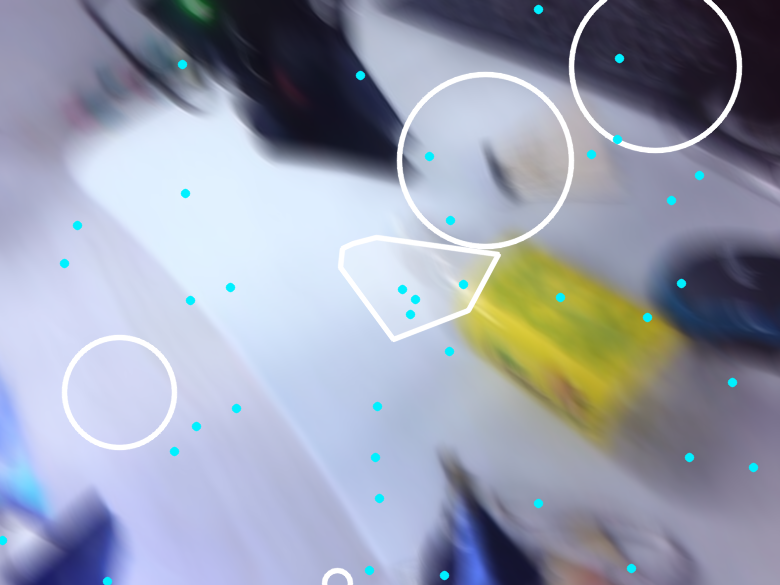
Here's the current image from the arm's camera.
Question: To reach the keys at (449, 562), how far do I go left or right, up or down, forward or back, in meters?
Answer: 0.048 m right, 0.157 m down and 0.094 m forward, gripper frame.

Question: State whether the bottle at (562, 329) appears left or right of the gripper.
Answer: Right for the bottle at (562, 329).

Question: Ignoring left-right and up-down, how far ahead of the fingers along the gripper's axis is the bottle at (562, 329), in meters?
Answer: Estimated 0.156 m.

